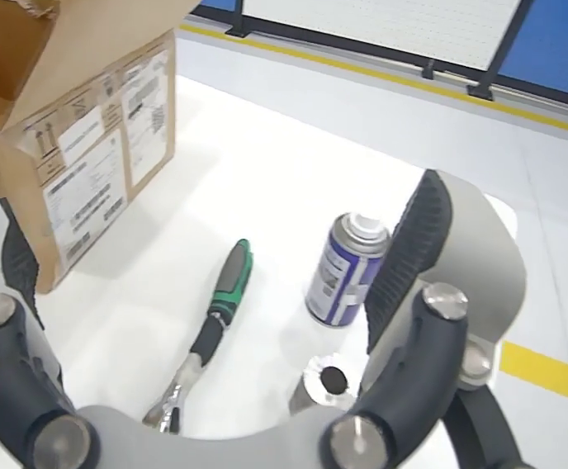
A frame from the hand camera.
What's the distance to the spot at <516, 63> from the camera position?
Approx. 214.8 cm.

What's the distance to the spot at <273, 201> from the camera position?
Approx. 43.9 cm.

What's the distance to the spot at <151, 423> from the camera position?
Approx. 25.7 cm.

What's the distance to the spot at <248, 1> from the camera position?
Approx. 232.4 cm.

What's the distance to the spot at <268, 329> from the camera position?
Approx. 34.3 cm.

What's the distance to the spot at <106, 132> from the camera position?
Approx. 31.8 cm.

